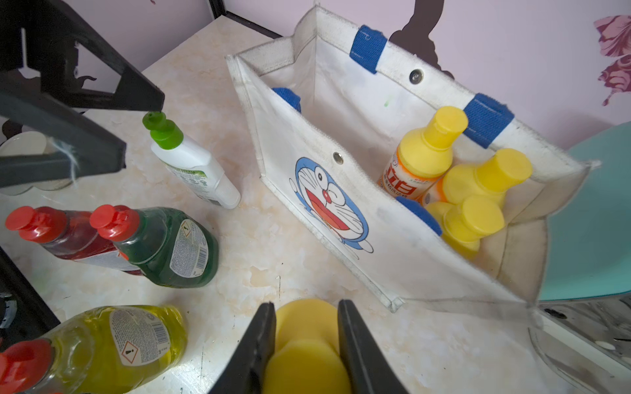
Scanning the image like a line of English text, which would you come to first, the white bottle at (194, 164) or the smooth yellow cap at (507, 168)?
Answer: the white bottle
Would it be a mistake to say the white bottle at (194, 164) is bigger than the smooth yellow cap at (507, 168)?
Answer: no
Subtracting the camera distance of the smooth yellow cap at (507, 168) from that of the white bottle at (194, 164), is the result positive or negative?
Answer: positive
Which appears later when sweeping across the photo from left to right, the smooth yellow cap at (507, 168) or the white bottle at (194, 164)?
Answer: the smooth yellow cap
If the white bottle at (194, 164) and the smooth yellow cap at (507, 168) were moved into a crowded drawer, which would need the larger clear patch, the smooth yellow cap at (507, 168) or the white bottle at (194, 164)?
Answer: the white bottle
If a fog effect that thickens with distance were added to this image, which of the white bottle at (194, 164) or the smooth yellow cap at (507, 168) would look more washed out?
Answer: the white bottle
